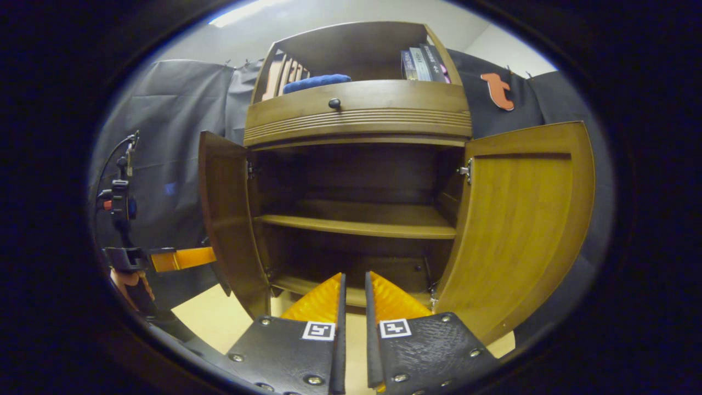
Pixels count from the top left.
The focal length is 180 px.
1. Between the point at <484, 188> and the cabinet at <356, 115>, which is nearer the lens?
The point at <484, 188>
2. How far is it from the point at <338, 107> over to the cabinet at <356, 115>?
1.8 inches
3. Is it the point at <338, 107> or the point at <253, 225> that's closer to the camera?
The point at <338, 107>
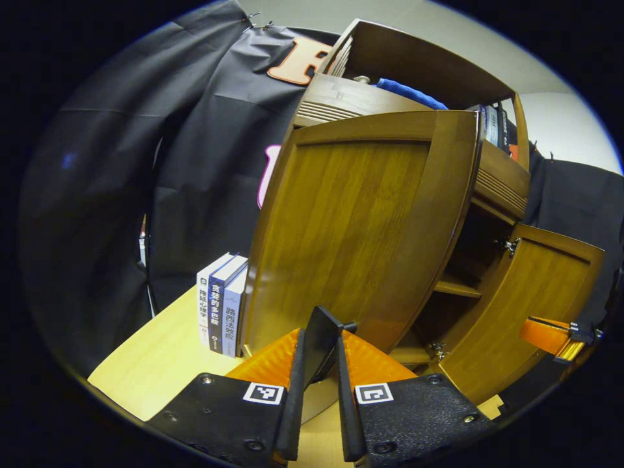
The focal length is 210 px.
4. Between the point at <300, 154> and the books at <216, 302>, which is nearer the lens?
The point at <300, 154>
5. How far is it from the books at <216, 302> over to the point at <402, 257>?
15.1 inches
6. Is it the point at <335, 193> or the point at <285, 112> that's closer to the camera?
The point at <335, 193>
